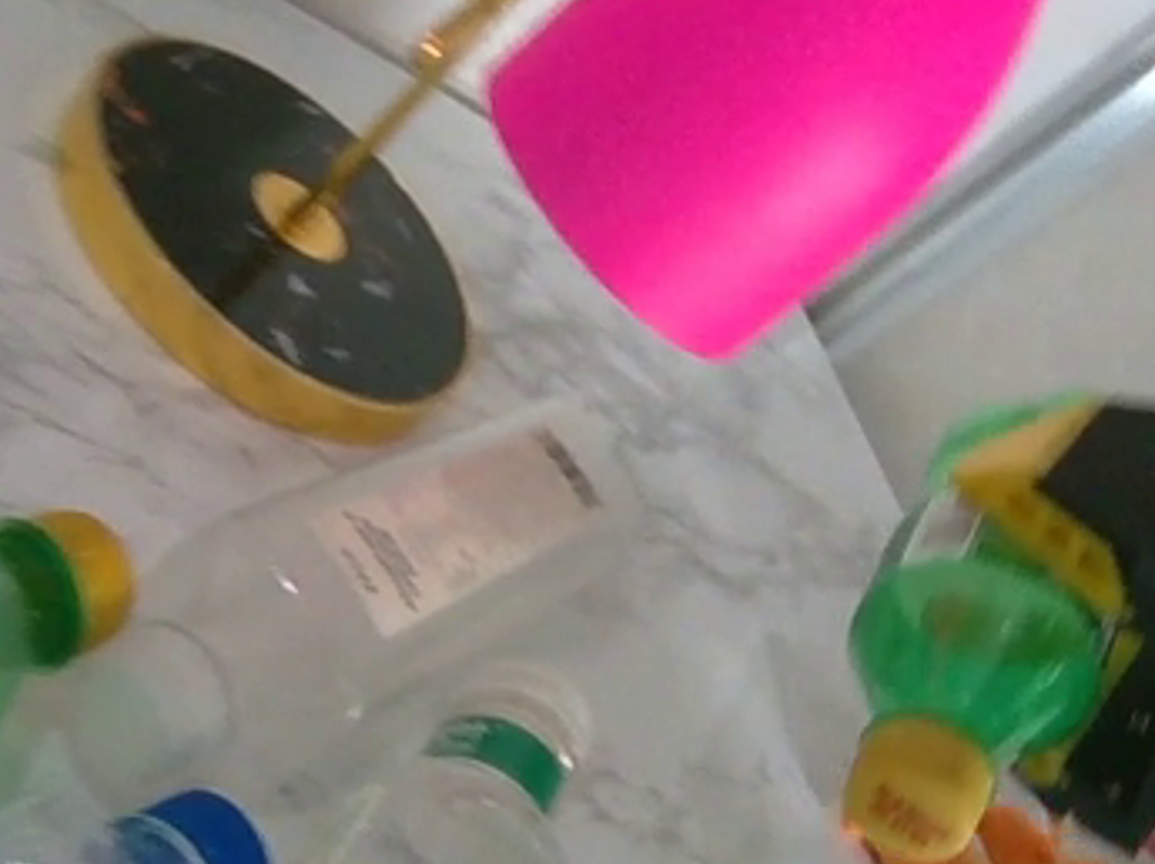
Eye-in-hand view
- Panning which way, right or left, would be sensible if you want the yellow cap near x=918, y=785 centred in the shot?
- Right.
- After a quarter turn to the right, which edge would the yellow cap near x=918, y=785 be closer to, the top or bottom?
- Bottom.
